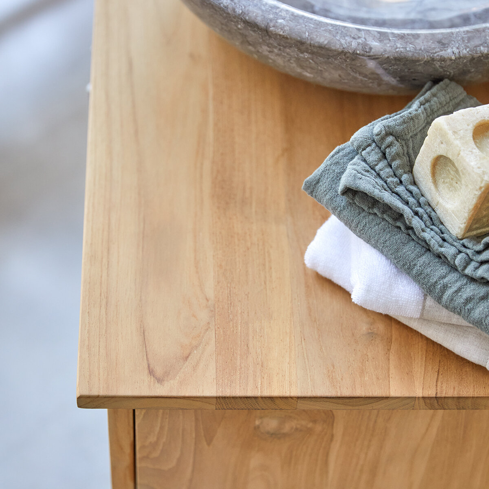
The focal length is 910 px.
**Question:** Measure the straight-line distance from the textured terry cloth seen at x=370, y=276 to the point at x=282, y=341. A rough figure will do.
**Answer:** about 10 cm

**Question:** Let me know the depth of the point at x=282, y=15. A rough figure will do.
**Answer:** about 85 cm

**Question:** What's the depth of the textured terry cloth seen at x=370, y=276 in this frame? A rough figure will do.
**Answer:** about 80 cm

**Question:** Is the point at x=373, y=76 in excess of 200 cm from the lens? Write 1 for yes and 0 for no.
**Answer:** 0

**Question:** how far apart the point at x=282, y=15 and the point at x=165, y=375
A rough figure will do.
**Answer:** about 35 cm

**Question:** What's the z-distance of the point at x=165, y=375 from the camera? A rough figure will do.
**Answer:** about 81 cm

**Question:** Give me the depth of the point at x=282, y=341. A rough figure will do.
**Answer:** about 83 cm

